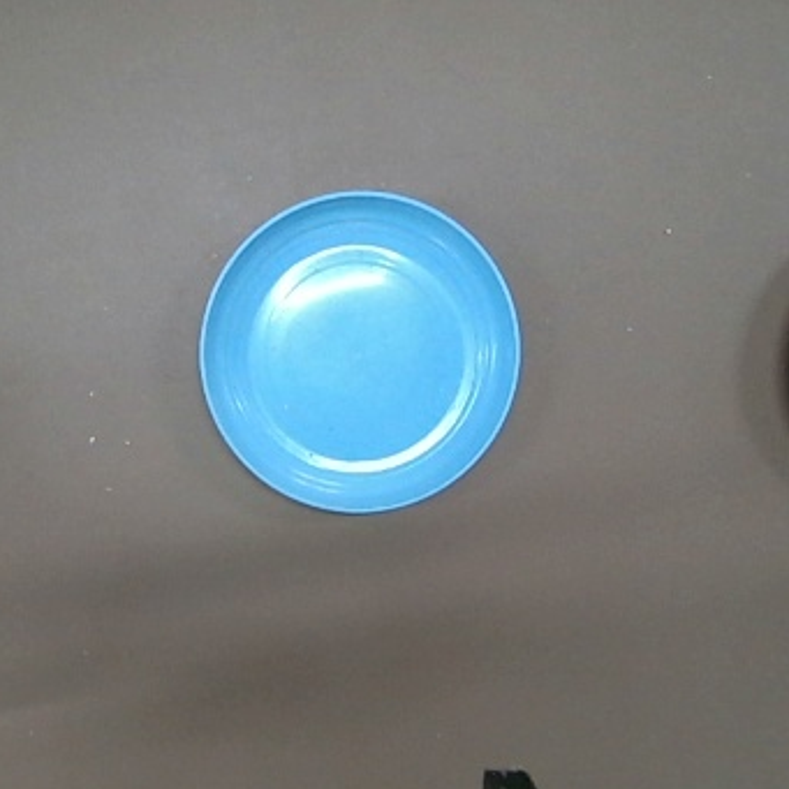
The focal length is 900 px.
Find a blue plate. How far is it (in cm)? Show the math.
Position in the image: (359, 348)
Endpoints: (360, 193), (360, 512)
Apparent size = 512 - 193 = 319 px
Real size ≈ 19.8 cm
Distance = focal length * real size / apparent size = 900 * 19.8 / 319 = 55.9 cm
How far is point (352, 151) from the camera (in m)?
0.563
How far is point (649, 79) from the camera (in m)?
0.561
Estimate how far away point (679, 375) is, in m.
0.581
